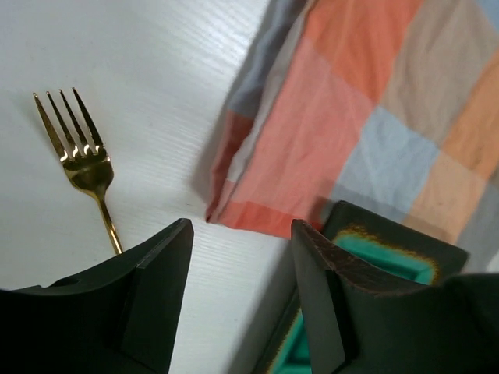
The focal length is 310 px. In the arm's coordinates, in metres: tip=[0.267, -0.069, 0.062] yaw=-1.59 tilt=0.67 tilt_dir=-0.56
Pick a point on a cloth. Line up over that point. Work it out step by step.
Cloth: at (376, 117)
Going straight down, the gripper lands at: (212, 193)
Gap right in the picture ≈ 0.132 m
Gap up in the picture ≈ 0.042 m
Picture right, in the arm's axes = (cos(yaw), sin(yaw)) = (cos(-1.59), sin(-1.59)) = (-0.019, -1.000)
Picture up, in the arm's axes = (-sin(yaw), cos(yaw)) = (1.000, -0.019)
Move = gap right × picture right + gap up × picture up = 0.132 × (-0.019, -1.000) + 0.042 × (1.000, -0.019) = (0.039, -0.133) m
Target = tip + move = (0.267, -0.069) + (0.039, -0.133) = (0.306, -0.202) m
Length of the move = √(0.039² + (-0.133)²) = 0.139 m
Lined up before the move (within 0.02 m)? 0.139 ≥ 0.02, so no
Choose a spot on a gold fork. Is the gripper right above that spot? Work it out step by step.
Gold fork: at (87, 167)
Going straight down, the gripper lands at: (212, 193)
Gap right in the picture ≈ -0.068 m
Gap up in the picture ≈ 0.023 m
Picture right, in the arm's axes = (cos(yaw), sin(yaw)) = (cos(-1.59), sin(-1.59)) = (-0.019, -1.000)
Picture up, in the arm's axes = (-sin(yaw), cos(yaw)) = (1.000, -0.019)
Move = gap right × picture right + gap up × picture up = -0.068 × (-0.019, -1.000) + 0.023 × (1.000, -0.019) = (0.024, 0.068) m
Target = tip + move = (0.267, -0.069) + (0.024, 0.068) = (0.291, -0.001) m
Length of the move = √(0.024² + 0.068²) = 0.072 m
Lined up (within 0.02 m)? 0.072 ≥ 0.02, so no
